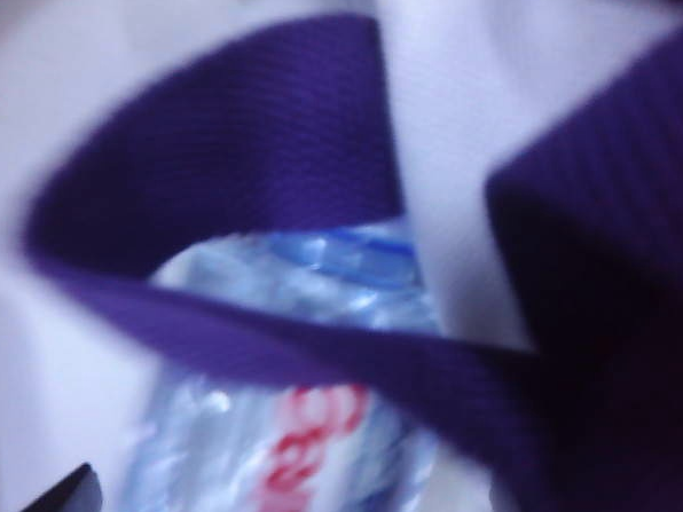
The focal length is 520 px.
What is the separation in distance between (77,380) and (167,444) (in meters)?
0.04

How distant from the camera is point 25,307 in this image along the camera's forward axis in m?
0.17

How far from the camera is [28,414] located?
0.16 m

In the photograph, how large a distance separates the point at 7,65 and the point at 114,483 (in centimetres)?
13.4

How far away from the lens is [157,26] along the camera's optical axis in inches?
5.86

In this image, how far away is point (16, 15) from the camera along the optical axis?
16.6 centimetres

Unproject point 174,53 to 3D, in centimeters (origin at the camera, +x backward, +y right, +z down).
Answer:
(-14.7, -4.7, -5.7)

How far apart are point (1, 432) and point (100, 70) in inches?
4.68

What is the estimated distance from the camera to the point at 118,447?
153 millimetres

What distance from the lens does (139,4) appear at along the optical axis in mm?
151

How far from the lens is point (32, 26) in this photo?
0.537 feet

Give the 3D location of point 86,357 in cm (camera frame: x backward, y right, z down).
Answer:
(-15.6, -7.6, 3.0)

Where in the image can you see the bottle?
[305,444]

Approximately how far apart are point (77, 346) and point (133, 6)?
10.1 centimetres

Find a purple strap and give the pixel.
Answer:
(258, 159)

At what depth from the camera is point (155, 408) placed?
14.9 cm
